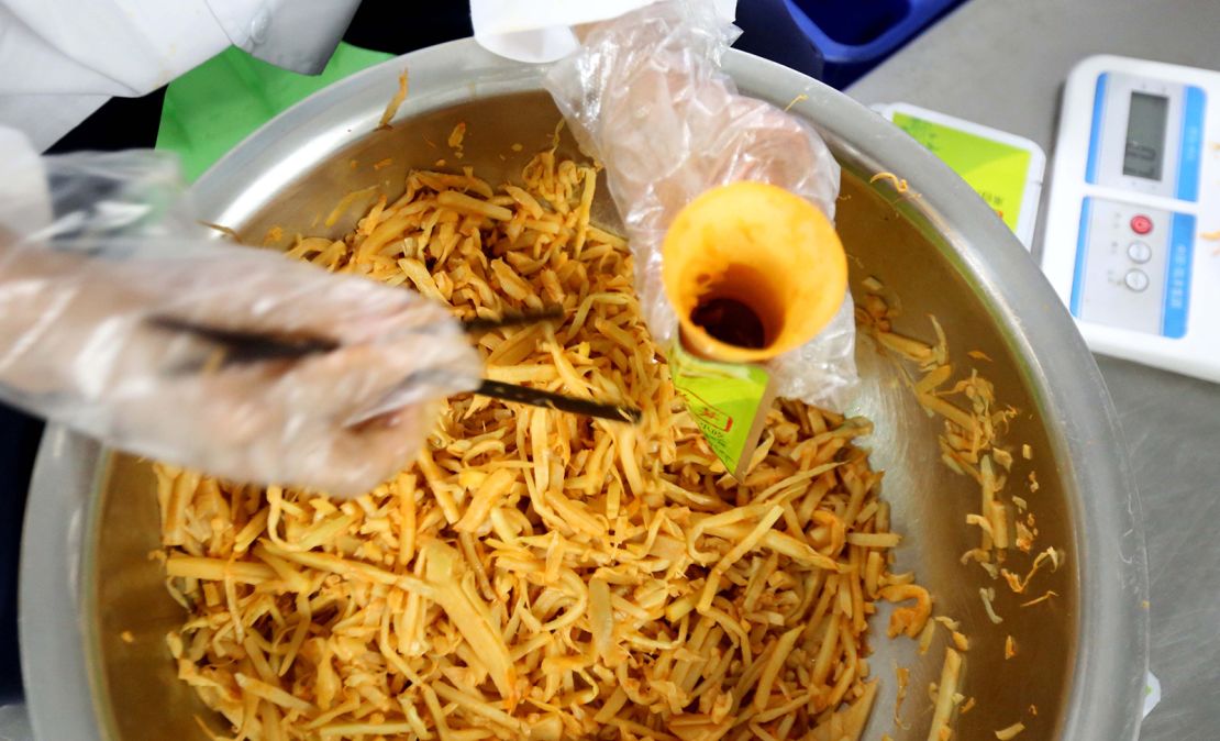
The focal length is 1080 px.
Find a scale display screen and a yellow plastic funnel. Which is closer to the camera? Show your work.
Scale display screen: at (1145, 135), depth: about 69.3 cm
Yellow plastic funnel: at (752, 273), depth: about 47.2 cm
Depths: 47.2 < 69.3
Closer: yellow plastic funnel
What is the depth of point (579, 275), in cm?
60.5
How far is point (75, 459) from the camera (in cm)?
47.3
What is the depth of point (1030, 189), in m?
0.68
